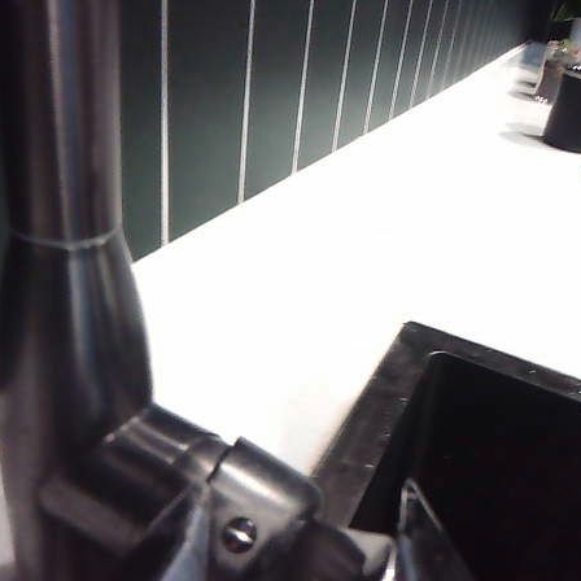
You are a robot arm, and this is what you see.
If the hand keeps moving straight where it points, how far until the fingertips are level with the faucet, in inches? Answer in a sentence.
Along the tool axis, the faucet sits beyond the tool tip by 2.2 in.
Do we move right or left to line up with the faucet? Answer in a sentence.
With respect to the fingers, the faucet is located on the left.
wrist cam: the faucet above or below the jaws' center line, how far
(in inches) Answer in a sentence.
In the wrist view, the vertical jog that puts the tool tip in line with the faucet is 0.4 in up.
